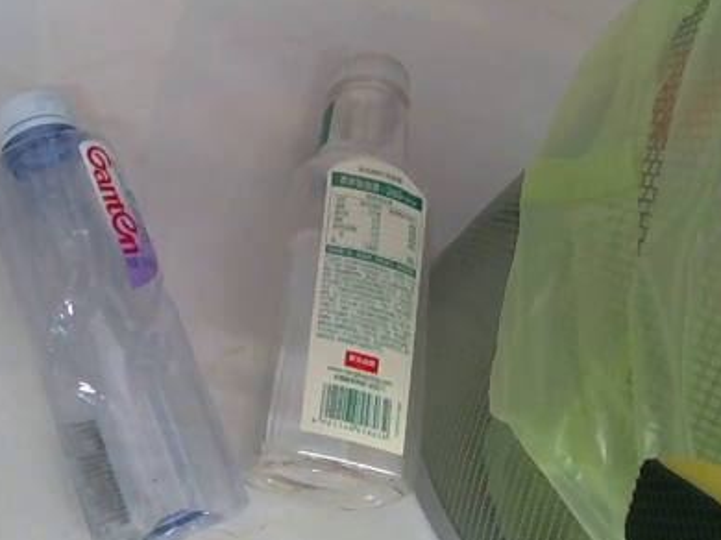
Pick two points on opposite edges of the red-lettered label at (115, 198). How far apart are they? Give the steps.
Real size ≈ 6.0 cm
Endpoints: (92, 141), (149, 282)
Apparent size = √((149 − 92)² + (282 − 141)²) = 152 px
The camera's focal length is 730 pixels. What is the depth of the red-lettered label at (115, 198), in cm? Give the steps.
Distance from the camera = focal length × real size / apparent size = 730 × 6.0 / 152 = 28.8 cm
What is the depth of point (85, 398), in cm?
25.3
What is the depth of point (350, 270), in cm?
27.2
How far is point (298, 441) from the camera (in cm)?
24.1
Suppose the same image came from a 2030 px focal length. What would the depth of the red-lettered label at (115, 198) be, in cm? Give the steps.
Distance from the camera = focal length × real size / apparent size = 2030 × 6.0 / 152 = 80.1 cm
